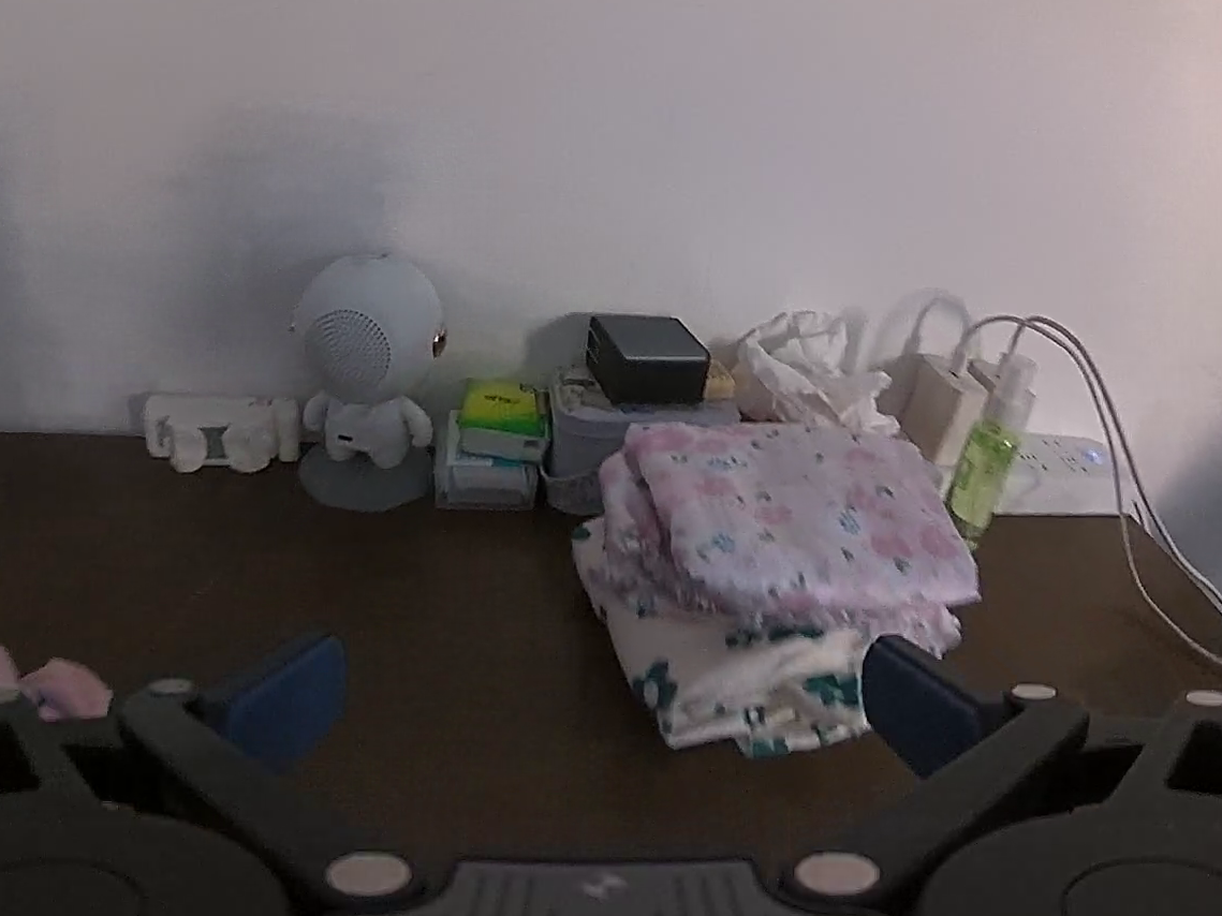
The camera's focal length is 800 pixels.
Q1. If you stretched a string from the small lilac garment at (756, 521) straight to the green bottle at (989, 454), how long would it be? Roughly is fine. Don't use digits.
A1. two hundred fifteen millimetres

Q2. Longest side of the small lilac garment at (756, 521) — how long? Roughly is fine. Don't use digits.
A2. one hundred sixty-one millimetres

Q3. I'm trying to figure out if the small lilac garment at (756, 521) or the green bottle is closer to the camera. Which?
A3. the small lilac garment

